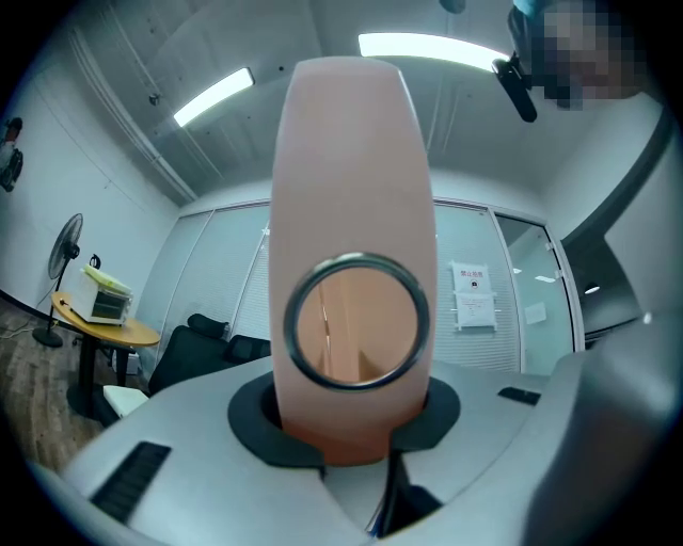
am i right that the point at (225, 220) is further from camera than the point at (259, 261)
Yes.
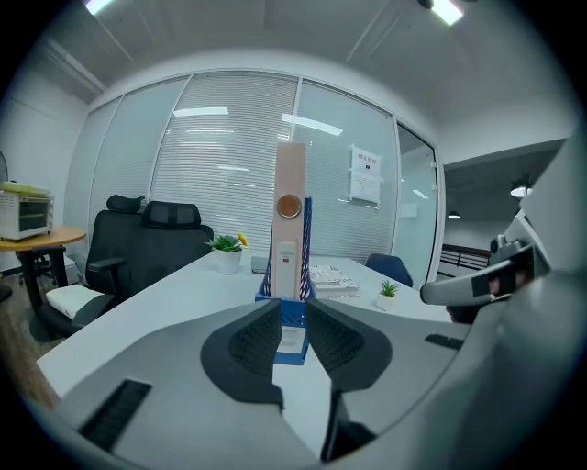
am i right that the point at (298, 252) is further from camera than the point at (328, 247)
No.
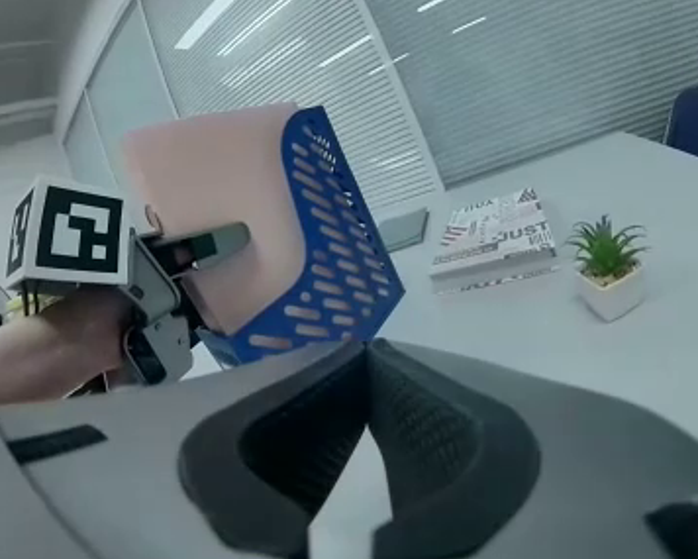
am i right that the point at (140, 312) is further from camera than the point at (122, 12)
No.
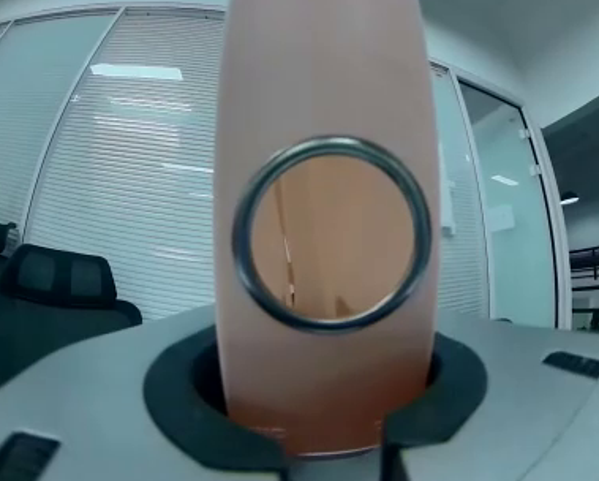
am i right that the point at (150, 190) is further from camera than the point at (520, 206)
No.
